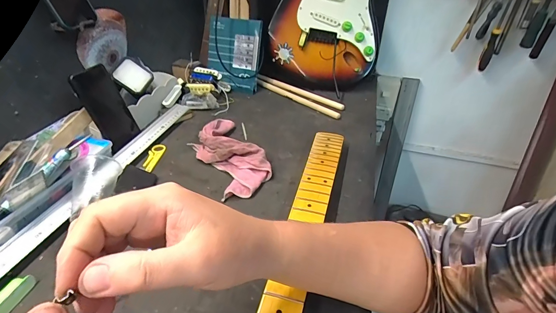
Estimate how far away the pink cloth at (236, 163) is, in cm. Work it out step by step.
Edges: (207, 123), (251, 196)
Real span parallel to the image plane ~ 16.0 cm
Span in the image = sqrt((251 - 207)**2 + (196 - 123)**2) = 85 px
Focal length ~ 300 px
Depth = focal length * real span / span in the image = 300 * 16.0 / 85 = 56.5 cm
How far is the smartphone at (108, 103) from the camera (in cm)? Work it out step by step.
Edges: (84, 70), (130, 141)
Real span parallel to the image plane ~ 15.6 cm
Span in the image = sqrt((130 - 84)**2 + (141 - 70)**2) = 85 px
Depth = focal length * real span / span in the image = 300 * 15.6 / 85 = 55.1 cm
